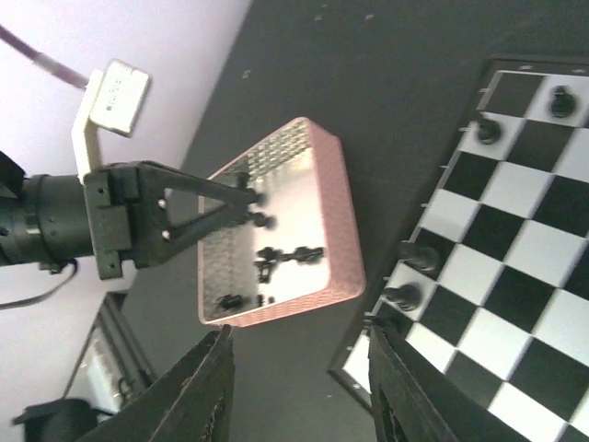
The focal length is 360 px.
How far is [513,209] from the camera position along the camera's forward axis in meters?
0.232

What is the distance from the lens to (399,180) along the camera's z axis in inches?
12.32

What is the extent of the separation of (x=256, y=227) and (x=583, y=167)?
0.997ft

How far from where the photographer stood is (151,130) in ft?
2.048

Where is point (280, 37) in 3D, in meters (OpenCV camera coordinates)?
(-0.015, -0.256, 0.497)

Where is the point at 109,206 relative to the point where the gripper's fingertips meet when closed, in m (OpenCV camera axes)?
(-0.108, -0.042, 0.112)

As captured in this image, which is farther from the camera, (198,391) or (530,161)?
(530,161)

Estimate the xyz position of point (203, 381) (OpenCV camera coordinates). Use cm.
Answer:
(-1.6, 3.0, 6.8)

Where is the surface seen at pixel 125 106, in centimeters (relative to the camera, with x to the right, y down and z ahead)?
(-10.1, -7.1, 22.0)

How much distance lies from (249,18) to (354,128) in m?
0.337

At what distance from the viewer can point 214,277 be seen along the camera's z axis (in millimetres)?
409

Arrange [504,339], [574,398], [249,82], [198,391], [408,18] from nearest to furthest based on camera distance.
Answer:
[198,391] → [574,398] → [504,339] → [408,18] → [249,82]

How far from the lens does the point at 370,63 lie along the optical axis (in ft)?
1.216

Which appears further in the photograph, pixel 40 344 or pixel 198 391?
pixel 40 344

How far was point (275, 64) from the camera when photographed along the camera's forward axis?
48.9 cm

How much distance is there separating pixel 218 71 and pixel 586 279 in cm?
63.1

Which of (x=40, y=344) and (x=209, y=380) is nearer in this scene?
(x=209, y=380)

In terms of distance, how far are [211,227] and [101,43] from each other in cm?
45.3

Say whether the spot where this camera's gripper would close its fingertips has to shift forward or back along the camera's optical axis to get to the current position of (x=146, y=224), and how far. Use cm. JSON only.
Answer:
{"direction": "forward", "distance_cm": 13.3}

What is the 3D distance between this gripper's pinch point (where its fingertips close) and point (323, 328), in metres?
0.242

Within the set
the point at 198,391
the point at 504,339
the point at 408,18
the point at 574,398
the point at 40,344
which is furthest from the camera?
the point at 40,344

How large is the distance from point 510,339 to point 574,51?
20.1 cm

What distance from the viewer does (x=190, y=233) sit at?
249mm

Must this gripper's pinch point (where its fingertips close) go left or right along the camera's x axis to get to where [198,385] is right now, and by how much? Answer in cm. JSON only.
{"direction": "left", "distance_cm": 2.0}

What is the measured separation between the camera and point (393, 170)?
320 mm

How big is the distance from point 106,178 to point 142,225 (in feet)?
0.122

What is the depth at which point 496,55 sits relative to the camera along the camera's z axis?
265mm
